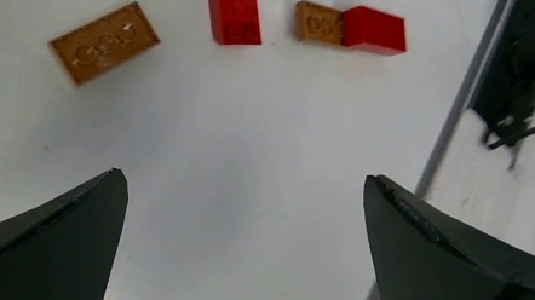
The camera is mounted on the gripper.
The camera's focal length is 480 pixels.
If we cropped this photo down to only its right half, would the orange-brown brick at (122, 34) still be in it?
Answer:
no
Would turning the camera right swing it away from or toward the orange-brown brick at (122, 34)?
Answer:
away from
